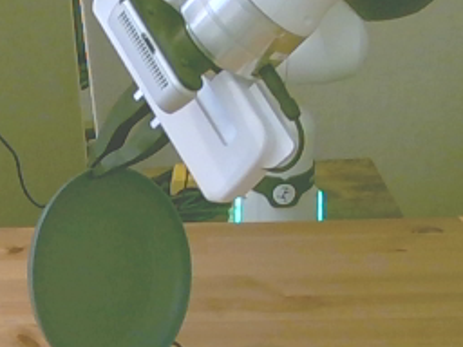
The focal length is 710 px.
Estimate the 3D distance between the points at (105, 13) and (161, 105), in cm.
9.1
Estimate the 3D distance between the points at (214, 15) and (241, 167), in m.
0.105
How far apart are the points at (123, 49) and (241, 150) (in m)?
0.134
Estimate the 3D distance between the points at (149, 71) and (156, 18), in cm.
3.8
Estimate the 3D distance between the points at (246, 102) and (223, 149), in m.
0.038
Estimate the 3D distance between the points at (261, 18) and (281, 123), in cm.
7.3
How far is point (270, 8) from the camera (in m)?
0.459
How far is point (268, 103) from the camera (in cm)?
50.4
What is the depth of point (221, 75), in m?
0.506
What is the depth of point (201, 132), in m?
0.527
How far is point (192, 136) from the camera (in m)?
0.532
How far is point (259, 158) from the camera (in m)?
0.507
